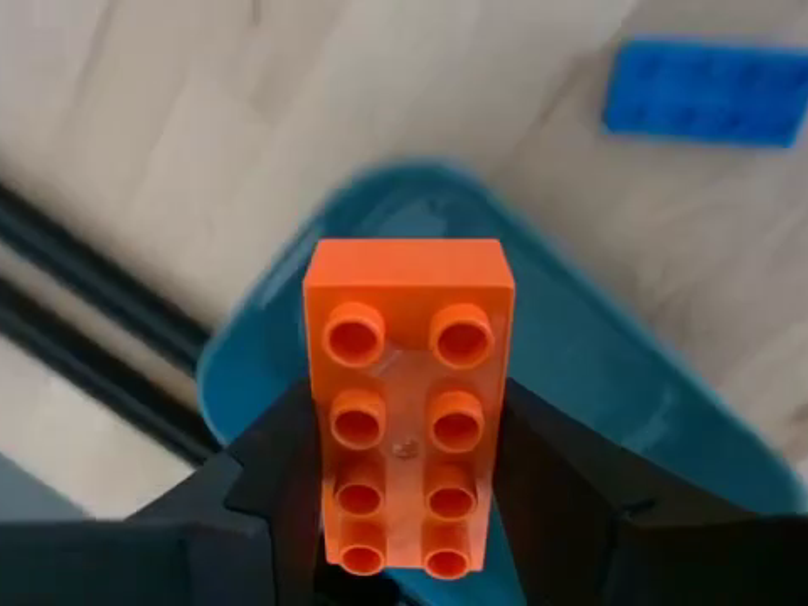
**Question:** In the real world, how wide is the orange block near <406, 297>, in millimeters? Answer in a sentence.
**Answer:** The orange block near <406, 297> is roughly 30 millimeters across.

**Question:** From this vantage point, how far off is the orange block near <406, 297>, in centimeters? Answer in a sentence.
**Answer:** The camera sees the orange block near <406, 297> at a depth of 8.0 centimeters.

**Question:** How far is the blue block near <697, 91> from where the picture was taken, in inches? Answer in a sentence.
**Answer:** Measured from the camera, the blue block near <697, 91> is 7.6 inches away.

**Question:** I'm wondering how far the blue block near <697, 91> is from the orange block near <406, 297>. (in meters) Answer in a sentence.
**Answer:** Measured in 3D, the distance from the orange block near <406, 297> to the blue block near <697, 91> is 0.178 meters.

